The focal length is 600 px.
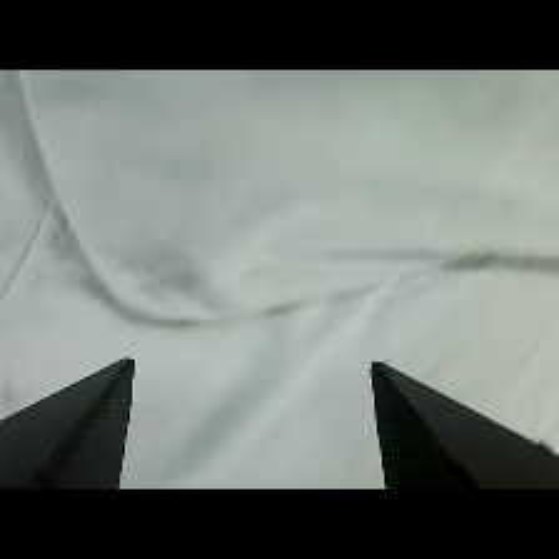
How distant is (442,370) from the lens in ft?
0.987

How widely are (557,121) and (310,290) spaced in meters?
0.126

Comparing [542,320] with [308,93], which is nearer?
[308,93]

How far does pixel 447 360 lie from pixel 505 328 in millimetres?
35

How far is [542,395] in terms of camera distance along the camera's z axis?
0.343m

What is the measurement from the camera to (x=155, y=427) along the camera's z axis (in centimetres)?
24.9

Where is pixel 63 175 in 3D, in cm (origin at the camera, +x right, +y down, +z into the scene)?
(-6.2, -3.6, 18.8)

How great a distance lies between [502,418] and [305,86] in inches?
9.05

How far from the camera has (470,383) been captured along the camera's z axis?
31.4cm

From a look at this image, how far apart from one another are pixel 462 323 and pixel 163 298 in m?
0.150

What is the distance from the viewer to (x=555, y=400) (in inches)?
13.76

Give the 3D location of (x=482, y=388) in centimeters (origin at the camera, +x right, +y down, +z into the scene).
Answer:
(11.9, 5.3, 32.0)

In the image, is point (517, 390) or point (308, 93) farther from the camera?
point (517, 390)

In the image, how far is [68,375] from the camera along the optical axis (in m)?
0.223

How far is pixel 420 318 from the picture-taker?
0.277 meters

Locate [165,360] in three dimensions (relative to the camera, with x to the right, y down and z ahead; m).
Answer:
(-0.037, 0.028, 0.236)

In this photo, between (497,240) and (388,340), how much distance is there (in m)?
0.067

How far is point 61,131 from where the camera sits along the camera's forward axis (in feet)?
0.594

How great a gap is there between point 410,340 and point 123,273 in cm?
14.1

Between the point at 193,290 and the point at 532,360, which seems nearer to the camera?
the point at 193,290

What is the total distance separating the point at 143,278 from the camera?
216 millimetres
